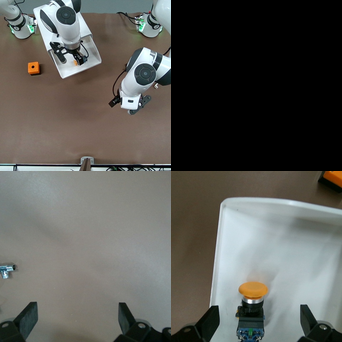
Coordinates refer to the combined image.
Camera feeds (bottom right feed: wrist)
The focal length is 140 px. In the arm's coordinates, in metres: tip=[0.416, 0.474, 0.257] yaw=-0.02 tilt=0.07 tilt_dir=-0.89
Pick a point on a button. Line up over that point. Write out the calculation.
Button: at (251, 310)
Going straight down, the gripper lands at: (259, 303)
Error right in the picture ≈ -0.011 m
Error up in the picture ≈ -0.009 m
Picture right, in the arm's axes = (cos(yaw), sin(yaw)) = (cos(-0.02), sin(-0.02)) = (1.000, -0.020)
Picture up, in the arm's axes = (-sin(yaw), cos(yaw)) = (0.020, 1.000)
Move = error right * picture right + error up * picture up = -0.011 * (1.000, -0.020) + (-0.009) * (0.020, 1.000) = (-0.011, -0.009) m
New position = tip + move = (0.416, 0.474) + (-0.011, -0.009) = (0.405, 0.465) m
Length of the move = sqrt((-0.011)^2 + (-0.009)^2) = 0.014 m
Already lined up (within 0.02 m)? 0.014 < 0.02, so yes
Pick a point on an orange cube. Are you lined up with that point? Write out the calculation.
Orange cube: at (341, 178)
Going straight down, the gripper lands at: (259, 303)
Error right in the picture ≈ 0.203 m
Error up in the picture ≈ 0.215 m
Picture right, in the arm's axes = (cos(yaw), sin(yaw)) = (cos(-0.02), sin(-0.02)) = (1.000, -0.020)
Picture up, in the arm's axes = (-sin(yaw), cos(yaw)) = (0.020, 1.000)
Move = error right * picture right + error up * picture up = 0.203 * (1.000, -0.020) + 0.215 * (0.020, 1.000) = (0.207, 0.211) m
New position = tip + move = (0.416, 0.474) + (0.207, 0.211) = (0.623, 0.685) m
Length of the move = sqrt(0.207^2 + 0.211^2) = 0.296 m
Lined up (within 0.02 m)? 0.296 >= 0.02, so no
